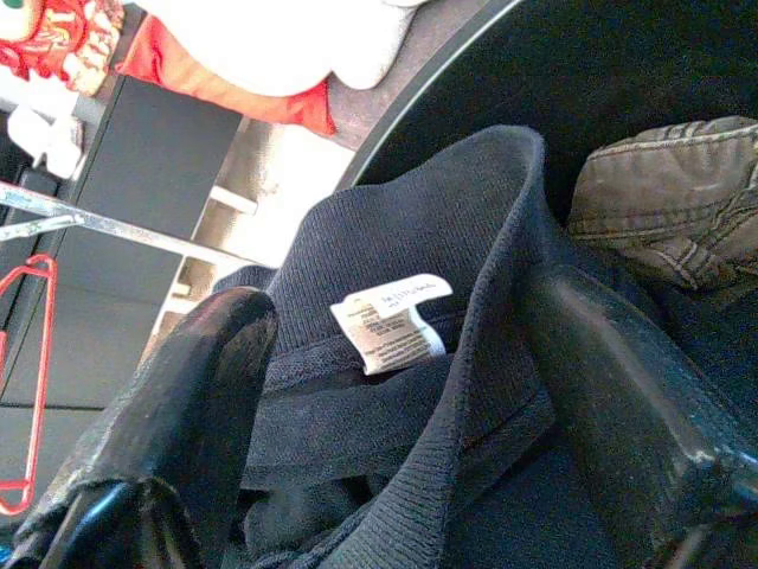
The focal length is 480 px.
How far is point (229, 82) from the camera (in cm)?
70.4
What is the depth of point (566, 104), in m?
0.20
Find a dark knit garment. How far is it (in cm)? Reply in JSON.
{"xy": [403, 238], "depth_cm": 15.7}
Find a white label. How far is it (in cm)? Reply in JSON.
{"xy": [390, 323], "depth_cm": 13.9}
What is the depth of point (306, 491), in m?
0.15
